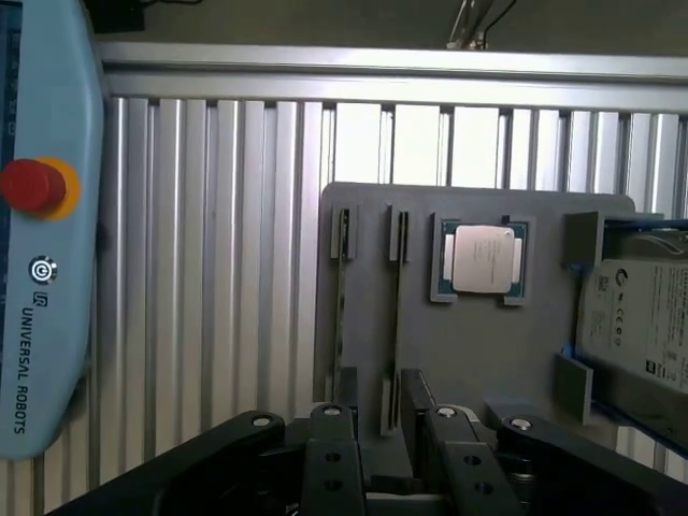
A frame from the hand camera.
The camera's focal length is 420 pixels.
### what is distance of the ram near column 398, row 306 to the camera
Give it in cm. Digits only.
27.9

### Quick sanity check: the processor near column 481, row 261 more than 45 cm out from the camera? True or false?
false

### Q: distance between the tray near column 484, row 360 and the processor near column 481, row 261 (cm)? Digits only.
6.9

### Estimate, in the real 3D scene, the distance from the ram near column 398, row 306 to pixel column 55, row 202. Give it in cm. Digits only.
21.6

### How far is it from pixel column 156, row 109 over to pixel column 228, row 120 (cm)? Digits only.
5.4

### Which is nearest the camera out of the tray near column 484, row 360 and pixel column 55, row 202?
pixel column 55, row 202

